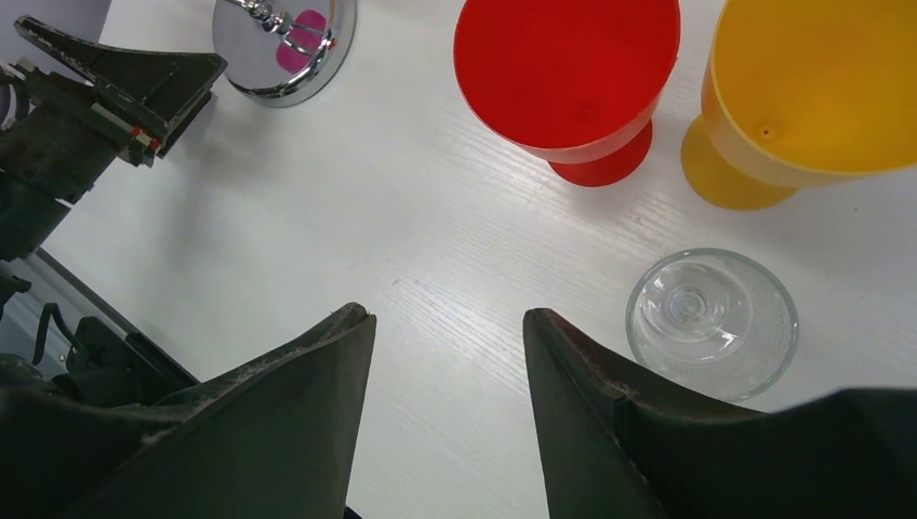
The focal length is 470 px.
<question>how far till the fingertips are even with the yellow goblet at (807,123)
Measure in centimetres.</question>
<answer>11cm</answer>
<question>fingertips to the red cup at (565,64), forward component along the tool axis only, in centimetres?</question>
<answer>14cm</answer>
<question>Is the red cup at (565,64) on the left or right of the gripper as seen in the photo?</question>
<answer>right</answer>
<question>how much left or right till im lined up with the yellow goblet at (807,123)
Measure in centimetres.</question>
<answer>17cm to the right</answer>
